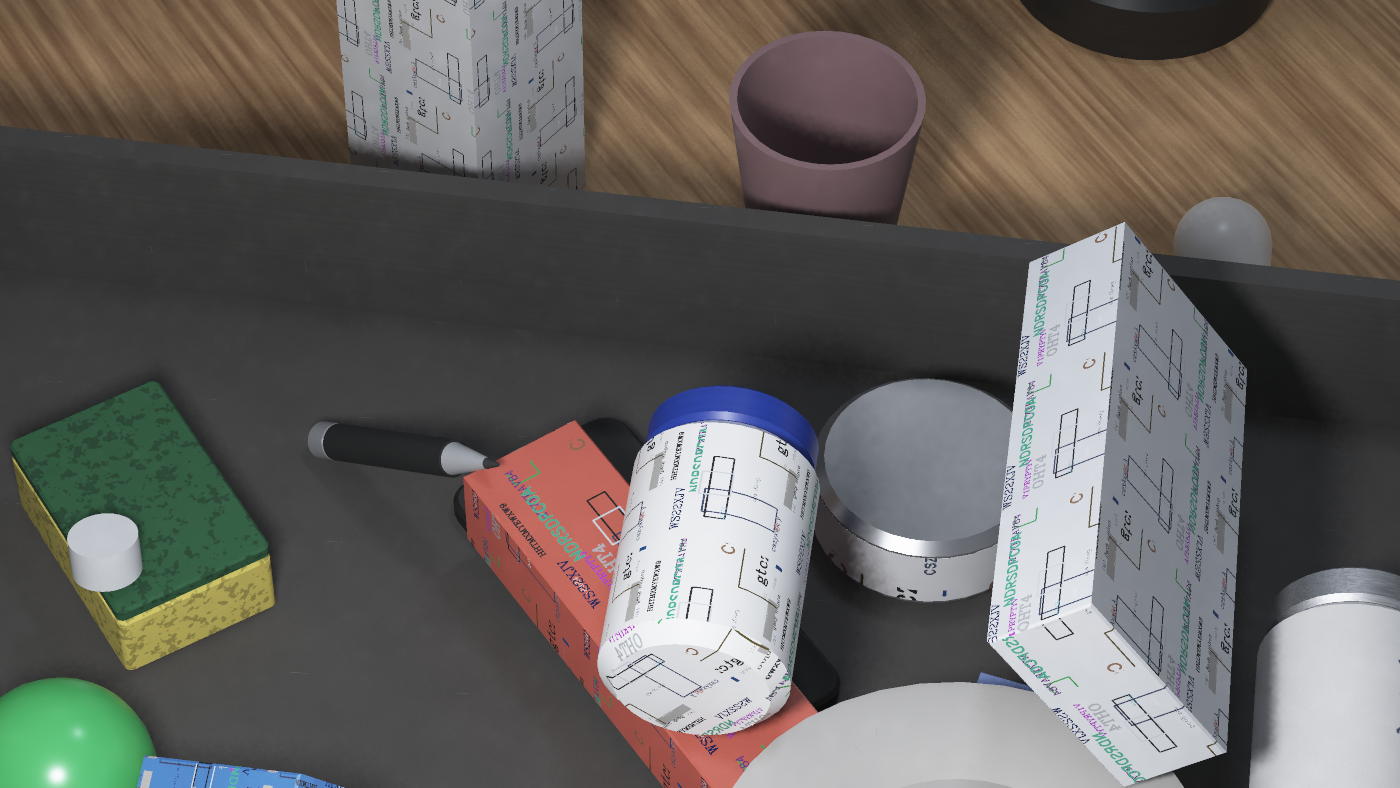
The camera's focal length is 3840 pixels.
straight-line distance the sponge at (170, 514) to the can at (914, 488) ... 0.3 m
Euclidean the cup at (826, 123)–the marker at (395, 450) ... 0.2 m
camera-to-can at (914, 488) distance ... 1.4 m
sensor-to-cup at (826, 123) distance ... 1.5 m
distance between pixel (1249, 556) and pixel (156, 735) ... 0.4 m
